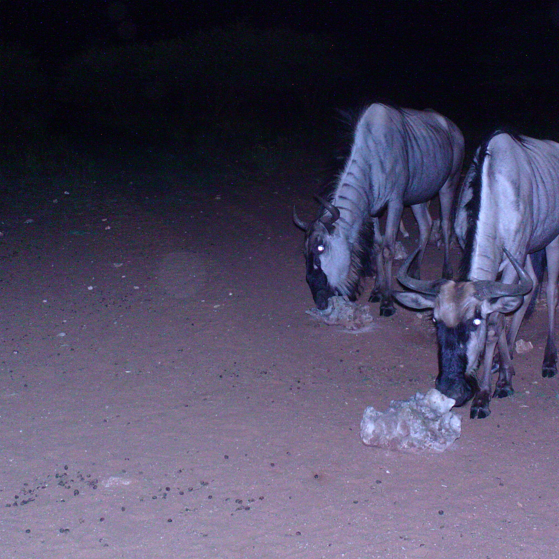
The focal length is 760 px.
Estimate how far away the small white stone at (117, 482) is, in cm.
415.2
